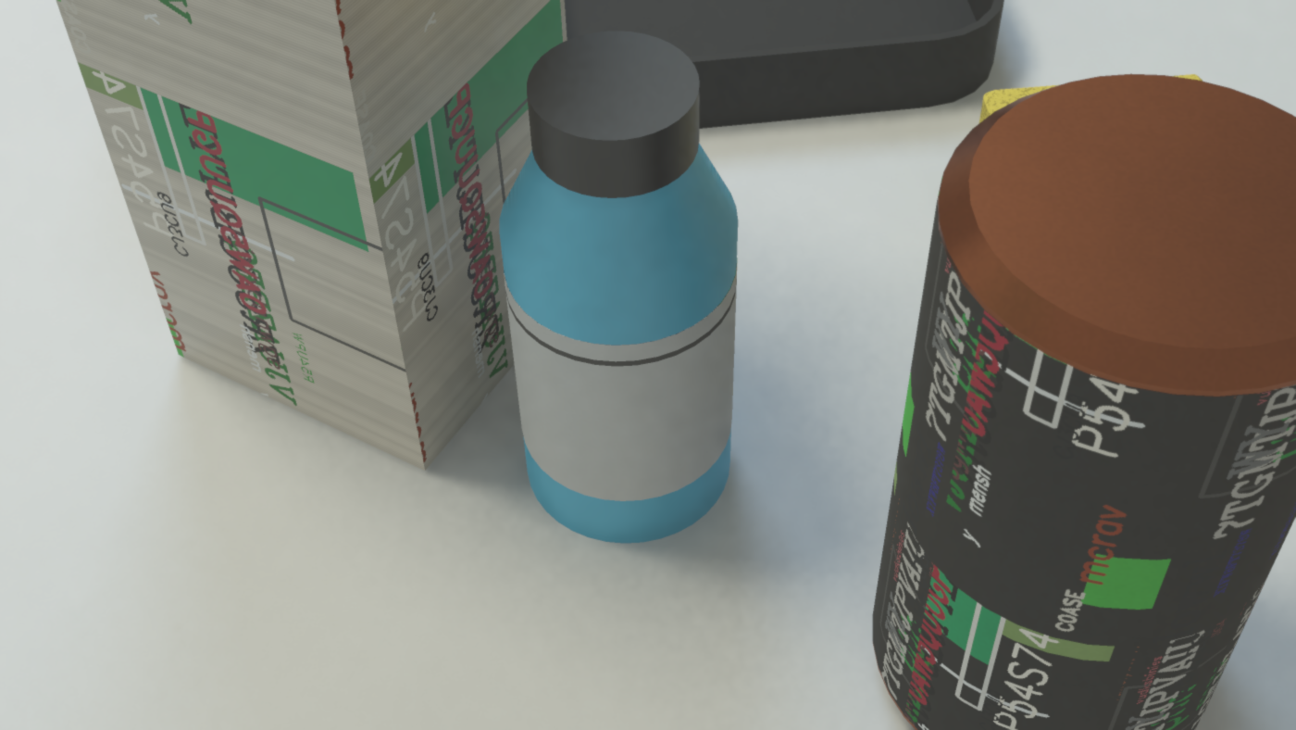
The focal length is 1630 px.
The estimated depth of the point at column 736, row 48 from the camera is 45 centimetres.
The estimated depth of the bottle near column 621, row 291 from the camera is 29 centimetres.
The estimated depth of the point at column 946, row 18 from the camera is 46 centimetres.
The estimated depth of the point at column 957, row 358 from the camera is 24 centimetres.
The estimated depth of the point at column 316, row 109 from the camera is 29 centimetres.
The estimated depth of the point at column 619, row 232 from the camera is 29 centimetres.
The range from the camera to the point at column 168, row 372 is 38 centimetres.
